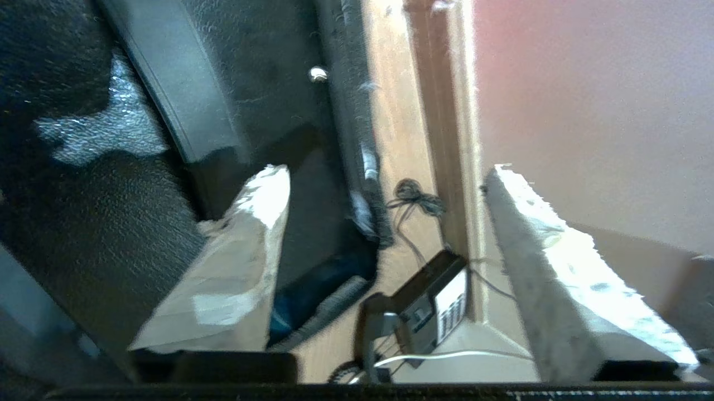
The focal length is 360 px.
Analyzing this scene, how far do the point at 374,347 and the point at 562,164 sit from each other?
0.410m

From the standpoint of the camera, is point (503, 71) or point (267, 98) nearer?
point (267, 98)

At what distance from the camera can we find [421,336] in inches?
25.45

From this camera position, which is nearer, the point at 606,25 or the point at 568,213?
the point at 606,25

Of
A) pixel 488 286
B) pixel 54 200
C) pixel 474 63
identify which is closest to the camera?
pixel 54 200

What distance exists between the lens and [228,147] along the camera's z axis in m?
0.188

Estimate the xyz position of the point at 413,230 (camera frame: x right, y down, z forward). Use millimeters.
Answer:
(87, 44, 583)

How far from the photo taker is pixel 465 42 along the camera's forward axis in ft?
1.302

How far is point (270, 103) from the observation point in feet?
0.638

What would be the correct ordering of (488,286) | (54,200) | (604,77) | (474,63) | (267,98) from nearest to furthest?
(54,200), (267,98), (604,77), (474,63), (488,286)

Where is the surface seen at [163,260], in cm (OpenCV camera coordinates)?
(-10.3, 3.0, 19.0)

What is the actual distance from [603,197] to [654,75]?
0.139 m

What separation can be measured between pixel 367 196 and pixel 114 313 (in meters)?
0.167

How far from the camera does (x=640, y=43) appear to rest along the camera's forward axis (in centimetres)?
28.4

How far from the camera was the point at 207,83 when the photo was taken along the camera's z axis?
0.555 ft

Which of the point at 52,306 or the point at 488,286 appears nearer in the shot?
the point at 52,306

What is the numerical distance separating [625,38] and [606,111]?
6.6cm

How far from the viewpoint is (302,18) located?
0.621ft

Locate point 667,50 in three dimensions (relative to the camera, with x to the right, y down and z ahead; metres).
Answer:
(0.239, -0.119, 0.275)

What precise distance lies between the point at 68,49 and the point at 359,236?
20.3 cm

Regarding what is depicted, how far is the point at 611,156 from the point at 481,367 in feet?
1.728

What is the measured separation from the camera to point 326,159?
9.24 inches

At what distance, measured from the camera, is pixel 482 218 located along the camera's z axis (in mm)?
571
